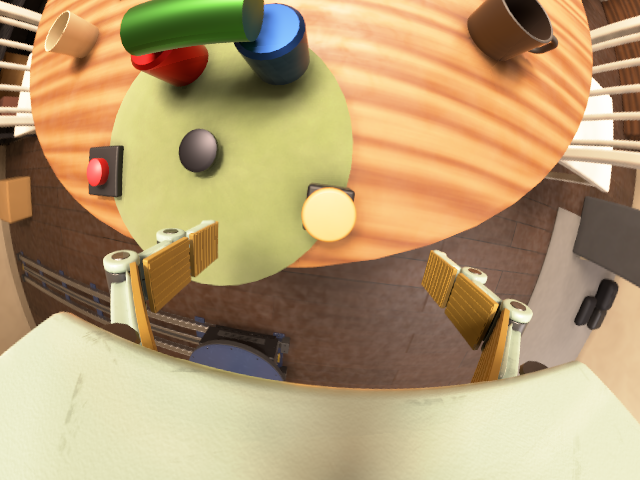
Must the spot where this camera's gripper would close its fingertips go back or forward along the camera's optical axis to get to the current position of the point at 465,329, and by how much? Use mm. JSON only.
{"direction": "back", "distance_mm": 69}

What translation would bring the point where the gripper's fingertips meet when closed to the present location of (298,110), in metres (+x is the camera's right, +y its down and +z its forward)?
(-0.027, -0.159, 0.059)

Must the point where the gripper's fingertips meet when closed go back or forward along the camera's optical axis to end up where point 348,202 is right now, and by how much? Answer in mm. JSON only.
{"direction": "forward", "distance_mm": 28}

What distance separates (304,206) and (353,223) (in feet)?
0.159

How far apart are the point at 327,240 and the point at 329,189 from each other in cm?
4.8

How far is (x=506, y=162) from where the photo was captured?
276 mm

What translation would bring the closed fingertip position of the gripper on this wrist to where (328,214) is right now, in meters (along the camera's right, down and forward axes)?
(0.005, -0.035, 0.031)

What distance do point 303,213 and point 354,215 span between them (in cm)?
4.7

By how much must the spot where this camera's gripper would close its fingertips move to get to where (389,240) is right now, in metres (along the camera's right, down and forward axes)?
(0.085, -0.011, 0.110)

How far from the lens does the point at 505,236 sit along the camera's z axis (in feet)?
3.505

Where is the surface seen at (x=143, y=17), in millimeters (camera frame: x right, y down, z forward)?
(-144, -181, 109)

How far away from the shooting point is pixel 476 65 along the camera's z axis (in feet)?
0.782

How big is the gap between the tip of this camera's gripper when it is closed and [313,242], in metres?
0.107

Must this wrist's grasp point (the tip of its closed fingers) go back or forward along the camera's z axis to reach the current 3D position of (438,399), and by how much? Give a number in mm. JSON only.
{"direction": "back", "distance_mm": 172}

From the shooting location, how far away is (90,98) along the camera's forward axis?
0.246 m

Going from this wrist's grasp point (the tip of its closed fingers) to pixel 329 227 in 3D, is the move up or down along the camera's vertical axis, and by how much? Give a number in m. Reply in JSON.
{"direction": "up", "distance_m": 0.023}

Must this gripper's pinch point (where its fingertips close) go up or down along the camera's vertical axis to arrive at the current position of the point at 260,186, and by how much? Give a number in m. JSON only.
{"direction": "up", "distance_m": 0.074}

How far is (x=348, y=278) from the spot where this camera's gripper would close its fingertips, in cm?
95.9

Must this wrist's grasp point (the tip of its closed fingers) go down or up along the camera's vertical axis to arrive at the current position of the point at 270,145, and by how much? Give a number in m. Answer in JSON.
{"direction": "up", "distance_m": 0.120}

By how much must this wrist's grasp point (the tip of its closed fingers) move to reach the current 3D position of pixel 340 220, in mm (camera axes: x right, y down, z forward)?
(16, -30, 33)
